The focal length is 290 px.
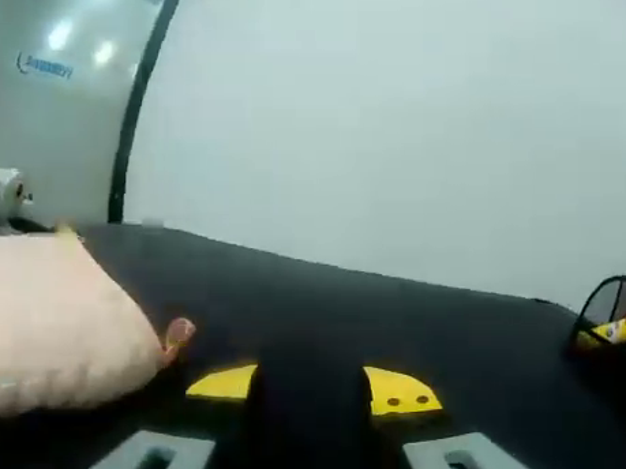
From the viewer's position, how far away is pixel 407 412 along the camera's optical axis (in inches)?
3.06

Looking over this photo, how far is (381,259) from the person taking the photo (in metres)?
0.568

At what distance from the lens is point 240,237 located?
70.6 cm

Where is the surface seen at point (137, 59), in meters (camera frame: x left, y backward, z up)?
(0.729, -0.855, 0.726)

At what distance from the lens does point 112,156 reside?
0.909 metres

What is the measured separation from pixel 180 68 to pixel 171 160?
356 mm

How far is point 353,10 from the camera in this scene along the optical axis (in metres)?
0.567

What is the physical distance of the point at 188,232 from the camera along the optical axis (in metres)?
0.785

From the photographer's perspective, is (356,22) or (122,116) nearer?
(356,22)

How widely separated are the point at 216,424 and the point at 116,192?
3.845 feet

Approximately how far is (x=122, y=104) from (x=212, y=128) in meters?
0.541

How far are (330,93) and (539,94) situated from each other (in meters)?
0.476

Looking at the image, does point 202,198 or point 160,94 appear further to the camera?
point 160,94

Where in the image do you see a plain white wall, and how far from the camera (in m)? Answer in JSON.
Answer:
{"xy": [453, 101], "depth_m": 0.491}

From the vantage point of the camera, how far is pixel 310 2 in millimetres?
616

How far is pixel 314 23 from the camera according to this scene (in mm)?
613

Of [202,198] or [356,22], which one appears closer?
[356,22]

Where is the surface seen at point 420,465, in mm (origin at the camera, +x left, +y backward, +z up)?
(-27, -50, -58)

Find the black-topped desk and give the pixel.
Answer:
(426, 333)
